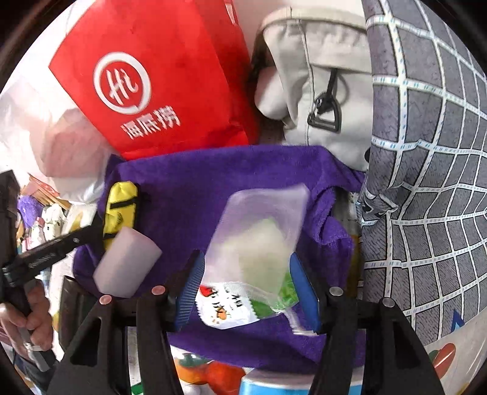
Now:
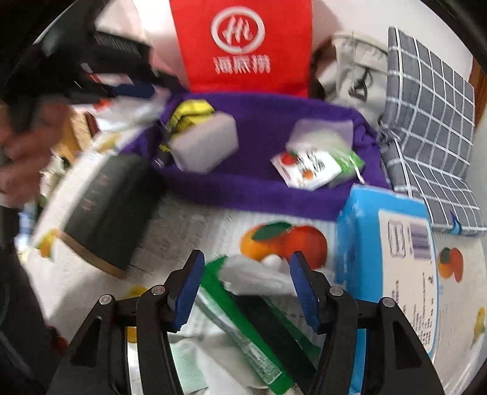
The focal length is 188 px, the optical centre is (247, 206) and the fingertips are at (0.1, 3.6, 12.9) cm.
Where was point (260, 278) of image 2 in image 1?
out of view
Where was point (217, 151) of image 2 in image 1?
[134, 273]
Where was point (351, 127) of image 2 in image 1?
[304, 198]
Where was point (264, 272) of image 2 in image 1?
out of view
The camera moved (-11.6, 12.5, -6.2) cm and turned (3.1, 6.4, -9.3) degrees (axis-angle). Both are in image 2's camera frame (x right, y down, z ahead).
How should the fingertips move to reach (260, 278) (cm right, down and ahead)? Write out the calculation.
Same point in image 1: out of view, so can't triangulate
Depth ~ 13.0 cm
Right of the camera ~ 0.9 cm
Down from the camera ~ 5.3 cm
Offset = (right, down, depth) - fingertips = (0.9, 5.3, 13.0) - (0.1, 3.6, 12.9) = (0.8, 1.7, 0.1) cm
Between the fingers? maybe
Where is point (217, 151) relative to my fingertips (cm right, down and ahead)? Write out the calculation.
Same point in image 1: (134, 273)
Lens distortion: too large to triangulate
Depth ~ 21.3 cm
Right of the camera ~ -3.5 cm
Down from the camera ~ -6.6 cm
Offset = (right, down, depth) - fingertips = (-3.5, -6.6, 21.3) - (0.1, 3.6, 12.9) = (-3.6, -10.2, 8.4) cm
Between the fingers? no
